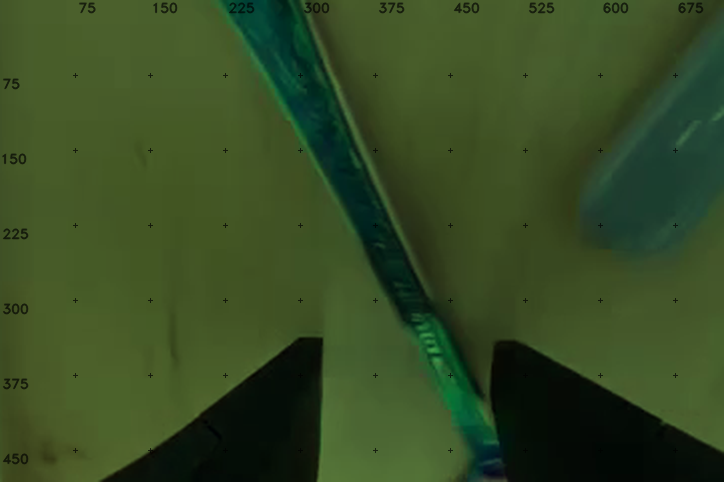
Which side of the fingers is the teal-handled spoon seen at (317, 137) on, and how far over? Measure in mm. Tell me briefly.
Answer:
For the teal-handled spoon seen at (317, 137): 16 millimetres left.
